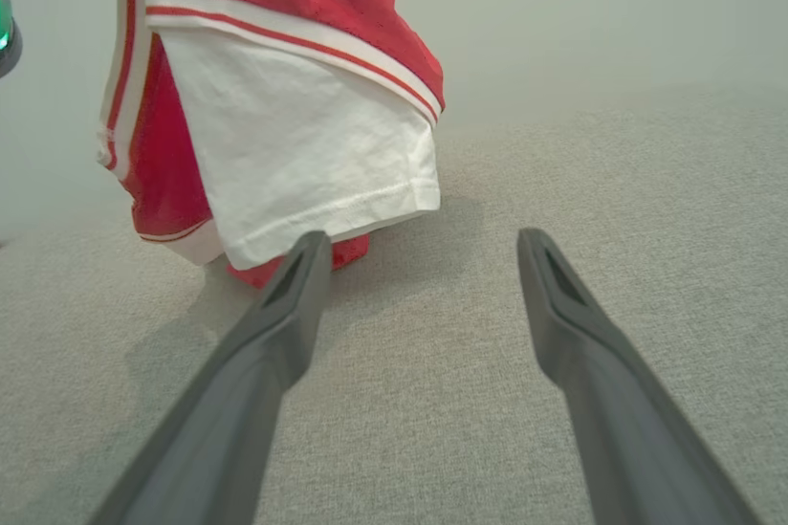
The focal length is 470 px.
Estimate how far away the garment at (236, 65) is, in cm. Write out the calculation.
Real size ≈ 17.6 cm
Edges: (114, 60), (442, 76)
Apparent size = √((442 − 114)² + (76 − 60)²) = 328 px
Distance from the camera = focal length × real size ÷ apparent size = 470 × 17.6 ÷ 328 = 25.2 cm
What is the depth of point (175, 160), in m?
0.26
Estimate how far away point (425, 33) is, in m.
0.77
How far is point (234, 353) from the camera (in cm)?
7.6
